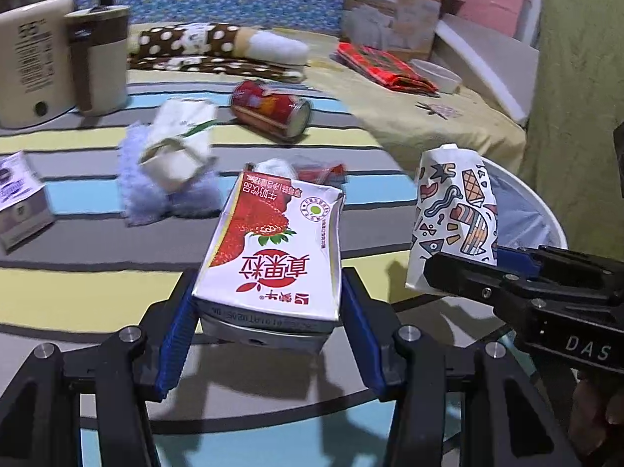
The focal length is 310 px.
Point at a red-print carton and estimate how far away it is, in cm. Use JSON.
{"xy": [270, 271], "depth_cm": 10.6}
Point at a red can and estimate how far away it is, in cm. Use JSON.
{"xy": [281, 115], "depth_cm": 31.3}
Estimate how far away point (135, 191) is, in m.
0.199
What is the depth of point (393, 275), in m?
0.207
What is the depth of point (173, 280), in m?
0.180
